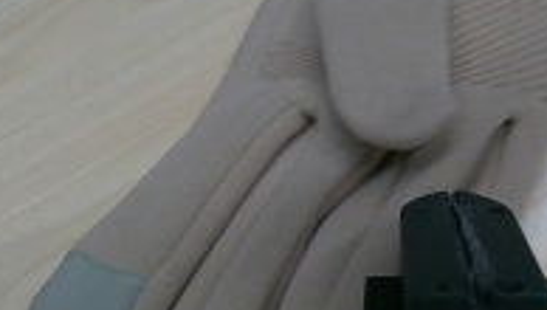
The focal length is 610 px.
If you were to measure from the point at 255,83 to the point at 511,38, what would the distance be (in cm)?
6.8

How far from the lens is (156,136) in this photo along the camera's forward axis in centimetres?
16.5

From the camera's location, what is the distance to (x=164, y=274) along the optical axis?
0.126 metres

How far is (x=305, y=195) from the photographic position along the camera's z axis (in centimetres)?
13.2

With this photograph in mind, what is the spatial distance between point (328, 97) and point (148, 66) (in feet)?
0.180

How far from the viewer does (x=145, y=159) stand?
162mm

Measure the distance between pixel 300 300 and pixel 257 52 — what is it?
78 millimetres

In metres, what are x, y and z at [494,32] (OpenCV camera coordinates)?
(0.058, -0.033, 0.156)

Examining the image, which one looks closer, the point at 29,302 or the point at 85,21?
the point at 29,302

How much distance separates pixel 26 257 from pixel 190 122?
1.95 inches

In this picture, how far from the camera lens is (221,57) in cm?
17.4

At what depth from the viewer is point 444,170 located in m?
0.128

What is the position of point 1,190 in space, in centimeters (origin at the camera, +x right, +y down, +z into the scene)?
(-6.6, 0.9, 16.8)

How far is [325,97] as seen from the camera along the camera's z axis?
152mm

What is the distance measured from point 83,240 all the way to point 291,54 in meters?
0.069

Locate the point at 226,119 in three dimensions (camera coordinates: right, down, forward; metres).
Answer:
(-0.010, -0.008, 0.155)

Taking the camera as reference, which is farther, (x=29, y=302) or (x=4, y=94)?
(x=4, y=94)

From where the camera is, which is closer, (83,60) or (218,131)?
(218,131)

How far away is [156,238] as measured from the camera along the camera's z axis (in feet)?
0.437

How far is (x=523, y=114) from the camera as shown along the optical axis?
13.5 centimetres
